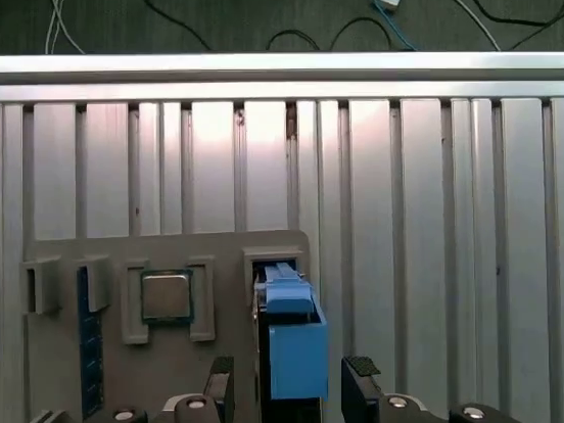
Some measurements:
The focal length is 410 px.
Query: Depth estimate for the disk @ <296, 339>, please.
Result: It's 154mm away.
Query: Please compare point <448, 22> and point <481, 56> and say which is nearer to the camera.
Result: Point <481, 56>, I think.
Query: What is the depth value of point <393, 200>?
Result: I'd estimate 326mm.
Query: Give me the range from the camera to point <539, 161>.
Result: It's 334mm away.
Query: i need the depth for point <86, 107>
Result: 314mm, roughly.
